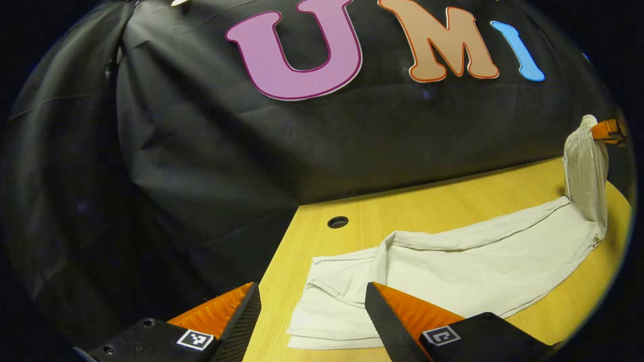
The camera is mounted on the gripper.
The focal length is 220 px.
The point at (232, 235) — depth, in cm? About 60.4 centimeters from the camera.
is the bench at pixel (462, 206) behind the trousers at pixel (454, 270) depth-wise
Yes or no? Yes
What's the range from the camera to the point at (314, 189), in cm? Roughly 60.1 centimeters from the viewpoint.
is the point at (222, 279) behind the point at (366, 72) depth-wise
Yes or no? Yes
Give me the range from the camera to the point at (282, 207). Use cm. I'd say 61.4 centimeters.
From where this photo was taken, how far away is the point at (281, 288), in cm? 32.5 centimeters or so.
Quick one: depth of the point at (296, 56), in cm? 41.7 centimeters, roughly.
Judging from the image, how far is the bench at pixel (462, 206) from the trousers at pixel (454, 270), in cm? Roughly 24.2 centimeters.
